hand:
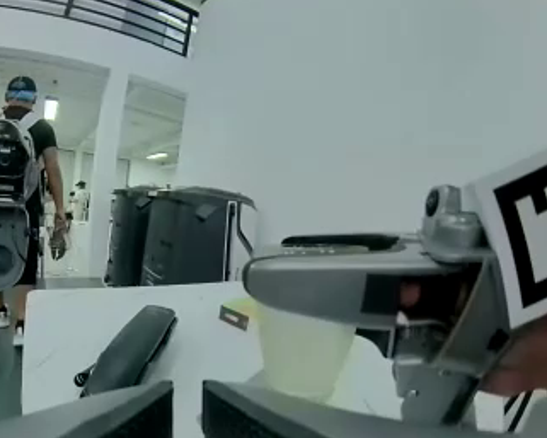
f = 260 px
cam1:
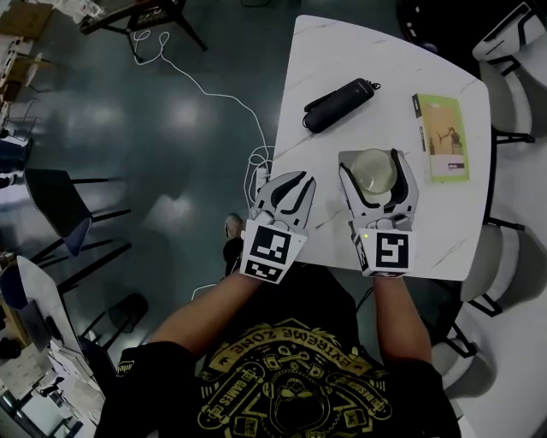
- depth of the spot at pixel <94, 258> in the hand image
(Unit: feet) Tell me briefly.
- Somewhere near 7.4 ft.
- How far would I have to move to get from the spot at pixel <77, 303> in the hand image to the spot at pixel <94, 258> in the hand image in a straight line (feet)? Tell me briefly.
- ~8.1 ft
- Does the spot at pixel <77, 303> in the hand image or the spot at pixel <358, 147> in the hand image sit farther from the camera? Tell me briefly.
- The spot at pixel <358, 147> in the hand image is further away.
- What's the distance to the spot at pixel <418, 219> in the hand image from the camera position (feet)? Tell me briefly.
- The camera is 4.5 ft from the spot at pixel <418, 219> in the hand image.
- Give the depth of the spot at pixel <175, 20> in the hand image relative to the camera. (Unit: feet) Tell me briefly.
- It's about 9.5 ft away.
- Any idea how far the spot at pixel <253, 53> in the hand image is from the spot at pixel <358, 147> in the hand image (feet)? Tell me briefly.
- Around 4.7 ft, point to point.
